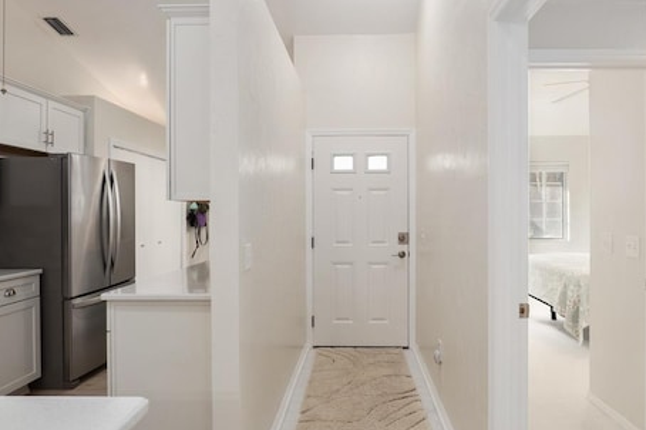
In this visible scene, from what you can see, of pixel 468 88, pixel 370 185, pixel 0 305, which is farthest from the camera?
pixel 370 185

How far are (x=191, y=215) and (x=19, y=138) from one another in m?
2.95

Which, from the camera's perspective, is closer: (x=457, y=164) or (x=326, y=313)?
(x=457, y=164)

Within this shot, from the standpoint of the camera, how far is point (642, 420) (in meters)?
2.23

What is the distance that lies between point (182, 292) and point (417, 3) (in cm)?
311

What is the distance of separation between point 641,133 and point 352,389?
2.47m

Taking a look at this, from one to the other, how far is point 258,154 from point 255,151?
6 cm

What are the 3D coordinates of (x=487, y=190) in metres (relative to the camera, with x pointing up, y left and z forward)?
(0.10, -0.64, 1.60)

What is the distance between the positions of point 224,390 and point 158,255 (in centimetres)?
390

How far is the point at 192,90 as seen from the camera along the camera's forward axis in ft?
6.69

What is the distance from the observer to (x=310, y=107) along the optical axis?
161 inches

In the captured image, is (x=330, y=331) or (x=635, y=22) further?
(x=330, y=331)

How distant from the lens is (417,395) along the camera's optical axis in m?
2.95

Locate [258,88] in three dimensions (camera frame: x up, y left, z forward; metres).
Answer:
(0.63, 0.32, 2.15)

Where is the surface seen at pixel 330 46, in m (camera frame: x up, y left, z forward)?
(1.63, -0.09, 4.10)

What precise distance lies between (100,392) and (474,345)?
2.75m

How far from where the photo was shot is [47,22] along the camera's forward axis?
13.1ft

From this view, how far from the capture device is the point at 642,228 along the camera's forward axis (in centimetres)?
225

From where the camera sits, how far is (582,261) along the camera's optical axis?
4889 mm

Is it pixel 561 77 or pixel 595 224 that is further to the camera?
pixel 561 77

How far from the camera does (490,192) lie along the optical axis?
5.14ft

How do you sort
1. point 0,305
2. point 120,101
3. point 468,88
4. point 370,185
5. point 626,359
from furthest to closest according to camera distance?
point 120,101 > point 370,185 > point 0,305 > point 626,359 > point 468,88

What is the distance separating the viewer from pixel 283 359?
2842 mm
